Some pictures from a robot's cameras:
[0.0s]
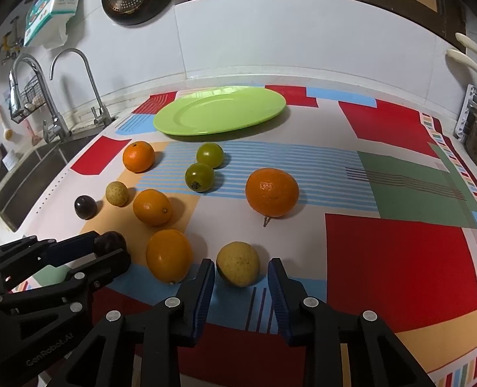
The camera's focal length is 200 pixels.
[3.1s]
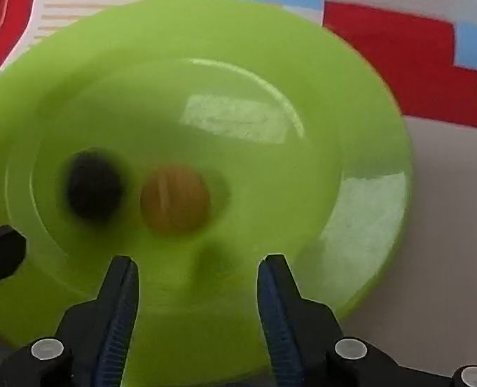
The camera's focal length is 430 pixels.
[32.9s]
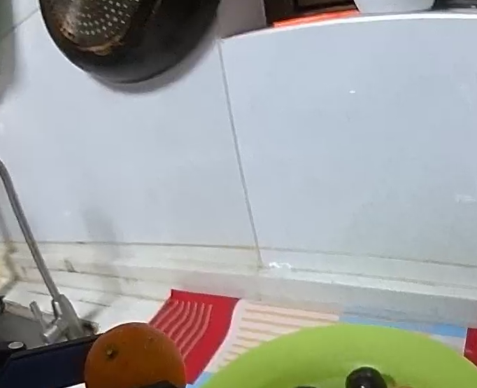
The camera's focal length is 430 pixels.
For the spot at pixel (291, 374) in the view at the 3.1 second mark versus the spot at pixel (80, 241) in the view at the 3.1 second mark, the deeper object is the spot at pixel (80, 241) in the view at the 3.1 second mark.
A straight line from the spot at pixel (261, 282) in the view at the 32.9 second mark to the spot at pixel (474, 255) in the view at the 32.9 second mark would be 18.4cm long.
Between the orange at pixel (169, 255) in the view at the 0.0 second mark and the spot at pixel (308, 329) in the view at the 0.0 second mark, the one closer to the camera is the spot at pixel (308, 329) in the view at the 0.0 second mark.
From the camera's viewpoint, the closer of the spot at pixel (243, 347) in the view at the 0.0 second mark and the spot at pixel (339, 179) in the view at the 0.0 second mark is the spot at pixel (243, 347) in the view at the 0.0 second mark.
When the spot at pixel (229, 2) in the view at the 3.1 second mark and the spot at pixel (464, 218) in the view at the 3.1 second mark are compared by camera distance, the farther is the spot at pixel (229, 2) in the view at the 3.1 second mark.
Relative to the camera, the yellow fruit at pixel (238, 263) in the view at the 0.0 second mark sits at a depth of 11.2cm.
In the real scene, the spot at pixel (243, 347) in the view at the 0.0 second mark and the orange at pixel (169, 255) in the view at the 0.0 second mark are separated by 7.3cm, point to point.
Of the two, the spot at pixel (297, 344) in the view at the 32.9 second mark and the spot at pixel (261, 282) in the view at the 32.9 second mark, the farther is the spot at pixel (261, 282) in the view at the 32.9 second mark.
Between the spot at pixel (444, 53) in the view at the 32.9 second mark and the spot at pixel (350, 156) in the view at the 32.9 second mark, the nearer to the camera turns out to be the spot at pixel (444, 53) in the view at the 32.9 second mark.
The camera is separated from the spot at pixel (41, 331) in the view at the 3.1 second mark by 14.1cm.
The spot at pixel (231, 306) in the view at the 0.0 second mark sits 11.3cm from the camera.
